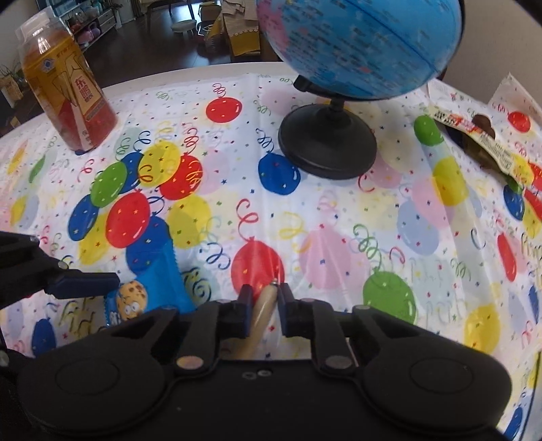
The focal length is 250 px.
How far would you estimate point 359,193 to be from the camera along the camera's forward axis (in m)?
0.203

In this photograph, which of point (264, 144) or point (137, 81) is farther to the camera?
point (137, 81)

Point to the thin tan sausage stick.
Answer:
(263, 307)

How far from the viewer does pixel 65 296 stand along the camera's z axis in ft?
0.375

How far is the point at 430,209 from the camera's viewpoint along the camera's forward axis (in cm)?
19.3

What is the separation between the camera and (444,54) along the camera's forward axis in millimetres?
88

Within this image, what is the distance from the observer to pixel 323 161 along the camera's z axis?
0.207 meters

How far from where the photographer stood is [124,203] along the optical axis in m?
0.202

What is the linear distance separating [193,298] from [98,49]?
12.516 ft

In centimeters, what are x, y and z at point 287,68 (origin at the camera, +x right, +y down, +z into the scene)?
(2.9, -22.1, 29.2)

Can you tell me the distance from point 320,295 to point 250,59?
185.4cm

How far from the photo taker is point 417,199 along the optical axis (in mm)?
198

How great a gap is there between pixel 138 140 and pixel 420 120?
31.0 centimetres

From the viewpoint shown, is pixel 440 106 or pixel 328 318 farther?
pixel 440 106

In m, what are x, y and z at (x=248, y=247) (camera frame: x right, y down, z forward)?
(-0.012, 0.012, 0.183)

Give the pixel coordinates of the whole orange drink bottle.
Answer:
(66,85)

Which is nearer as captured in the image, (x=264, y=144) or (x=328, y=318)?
(x=328, y=318)

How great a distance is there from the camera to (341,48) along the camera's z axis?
96 mm

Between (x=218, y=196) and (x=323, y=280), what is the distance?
10.6 centimetres
